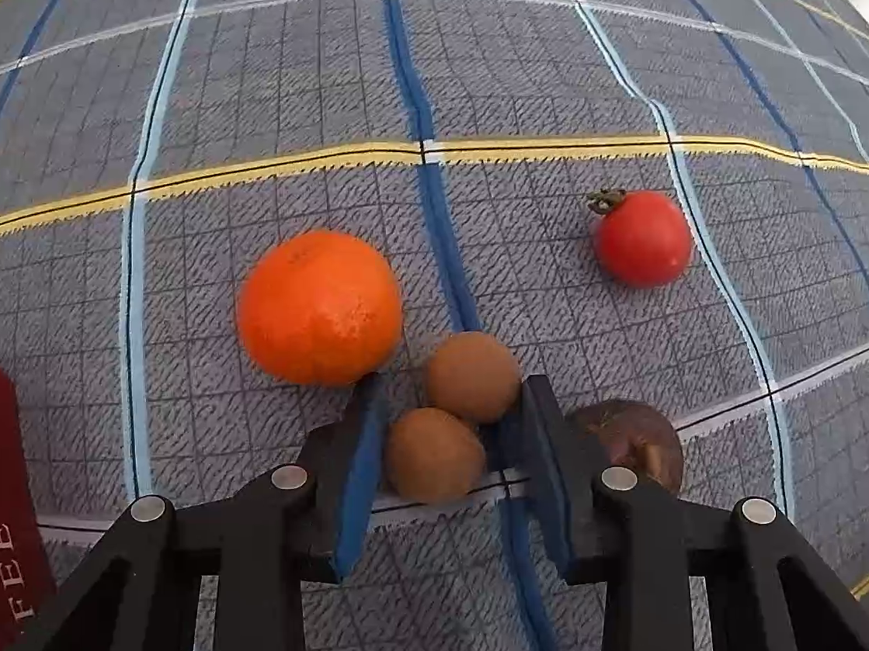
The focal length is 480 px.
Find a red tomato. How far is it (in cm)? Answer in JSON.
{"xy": [642, 239], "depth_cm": 13.6}
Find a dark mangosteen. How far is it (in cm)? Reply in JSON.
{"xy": [629, 437], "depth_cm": 10.7}
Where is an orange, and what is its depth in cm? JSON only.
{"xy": [320, 306], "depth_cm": 10.3}
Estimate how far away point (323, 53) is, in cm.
17.9
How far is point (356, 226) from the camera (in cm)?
14.7
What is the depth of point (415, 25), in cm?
19.5
